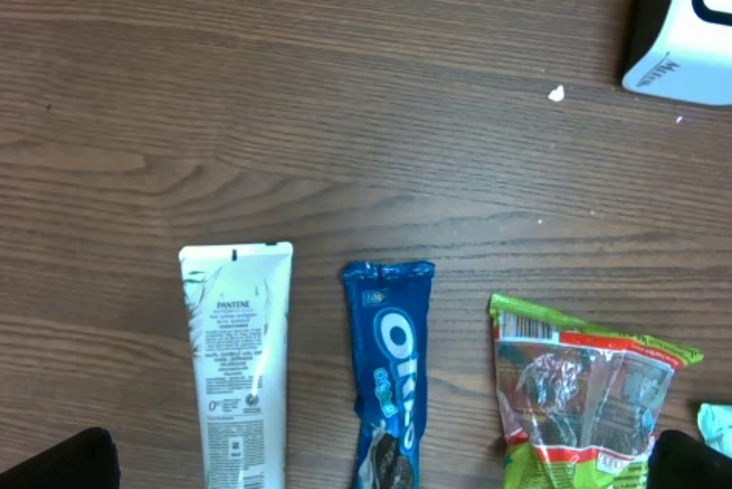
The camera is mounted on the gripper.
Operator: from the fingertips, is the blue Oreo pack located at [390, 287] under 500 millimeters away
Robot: Yes
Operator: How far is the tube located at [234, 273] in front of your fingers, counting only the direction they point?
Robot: 0.237 meters
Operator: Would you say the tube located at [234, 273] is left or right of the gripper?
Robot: Left
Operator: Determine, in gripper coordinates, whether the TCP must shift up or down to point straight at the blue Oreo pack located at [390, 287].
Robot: Down
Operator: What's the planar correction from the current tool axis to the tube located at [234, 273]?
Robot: 0.095 meters left, then 0.073 meters down
